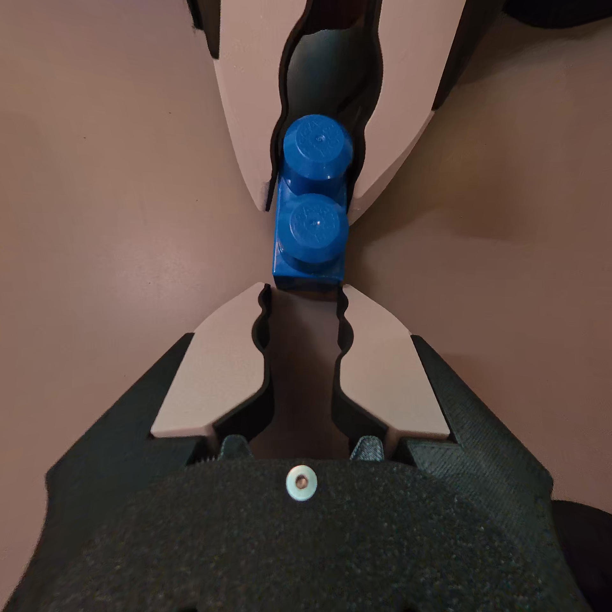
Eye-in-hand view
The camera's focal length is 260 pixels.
Can you tell how much farther the camera is from the point at [26, 481] than from the point at [127, 411]? (Unit: centimetres) No need to be exact.
=> The point at [26, 481] is 6 centimetres farther back.
Can you tell how much farther the camera is from the point at [601, 248] than from the point at [512, 571]? (Unit: centimetres) No need to be exact.
=> The point at [601, 248] is 12 centimetres farther back.
Can you tell how much farther the camera is from the point at [338, 444] than from the point at [206, 404]? (Unit: centimetres) No need to be exact.
=> The point at [338, 444] is 7 centimetres farther back.
